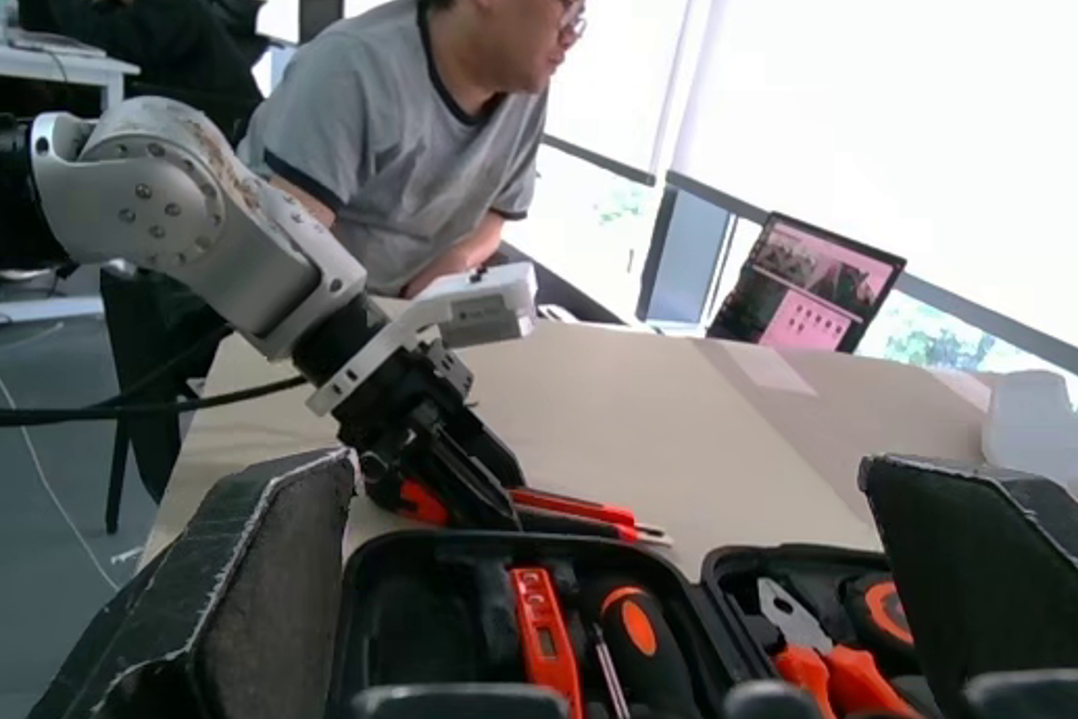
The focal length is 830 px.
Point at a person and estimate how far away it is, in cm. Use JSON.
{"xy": [432, 103], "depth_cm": 92.8}
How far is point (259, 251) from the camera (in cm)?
33.4
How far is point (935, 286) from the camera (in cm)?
114.8
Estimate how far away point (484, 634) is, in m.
0.304
